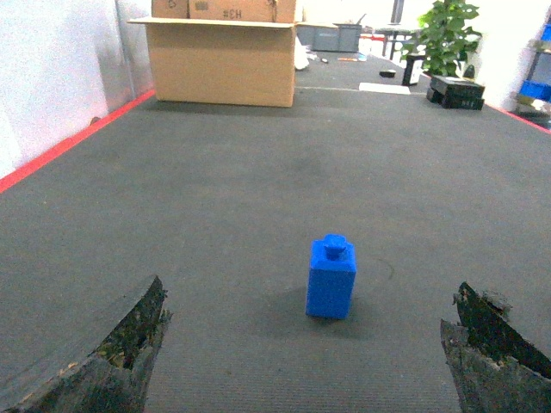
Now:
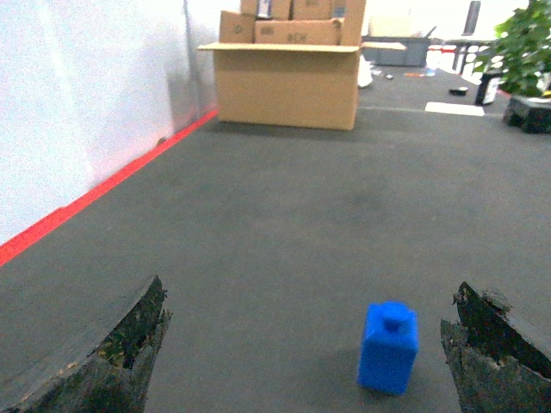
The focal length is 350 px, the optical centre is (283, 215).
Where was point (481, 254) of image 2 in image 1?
[410, 205]
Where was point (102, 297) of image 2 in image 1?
[45, 265]
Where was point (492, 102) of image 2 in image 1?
[416, 83]
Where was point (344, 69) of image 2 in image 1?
[281, 46]
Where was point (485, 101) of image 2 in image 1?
[410, 81]
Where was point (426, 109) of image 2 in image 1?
[359, 89]
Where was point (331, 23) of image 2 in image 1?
[265, 1]
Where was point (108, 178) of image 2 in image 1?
[37, 156]
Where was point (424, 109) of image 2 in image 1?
[357, 89]
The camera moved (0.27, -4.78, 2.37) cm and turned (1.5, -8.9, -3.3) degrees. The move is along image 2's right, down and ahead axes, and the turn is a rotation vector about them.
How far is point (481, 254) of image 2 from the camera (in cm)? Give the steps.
Match in image 1: (410, 205)
Lens distortion: small
With the camera's turn undone = (410, 205) rotated by (-1.5, 8.9, 3.3) degrees = (476, 223)
Parallax in y = 223 - 254 = -31 px
Pixels from centre = 223 - 215 = 8 px
Depth = (focal length * move down - pixels from centre * move ahead) / parallax = (350 * (-4.78) - 8 * 2.37) / (-31) = (-1673 - 18.96) / (-31) = -1691.96 / (-31) = 54.6 cm
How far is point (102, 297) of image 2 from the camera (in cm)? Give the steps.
Match in image 1: (45, 265)
Lens distortion: small
With the camera's turn undone = (45, 265) rotated by (-1.5, 8.9, 3.3) degrees = (114, 258)
Parallax in y = 258 - 297 = -39 px
Pixels from centre = 258 - 215 = 43 px
Depth = (focal length * move down - pixels from centre * move ahead) / parallax = (350 * (-4.78) - 43 * 2.37) / (-39) = (-1673 - 101.91) / (-39) = -1774.91 / (-39) = 45.5 cm
